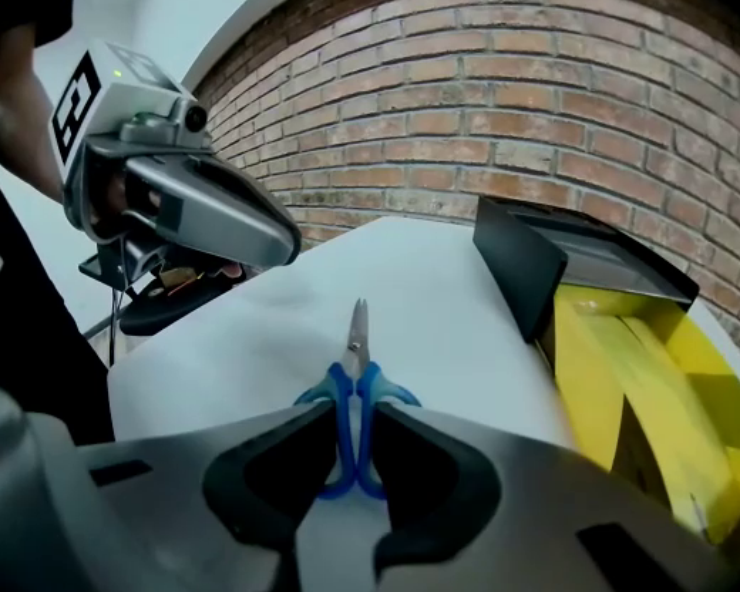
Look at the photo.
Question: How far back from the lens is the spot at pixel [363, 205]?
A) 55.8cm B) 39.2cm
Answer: A

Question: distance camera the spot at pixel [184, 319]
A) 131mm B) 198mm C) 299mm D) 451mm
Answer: B

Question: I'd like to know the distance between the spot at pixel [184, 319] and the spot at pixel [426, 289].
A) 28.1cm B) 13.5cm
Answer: A

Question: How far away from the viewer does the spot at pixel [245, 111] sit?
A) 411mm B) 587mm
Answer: B

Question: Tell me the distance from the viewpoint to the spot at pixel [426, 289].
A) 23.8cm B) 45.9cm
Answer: A

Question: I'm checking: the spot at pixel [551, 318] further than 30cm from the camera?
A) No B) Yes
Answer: A

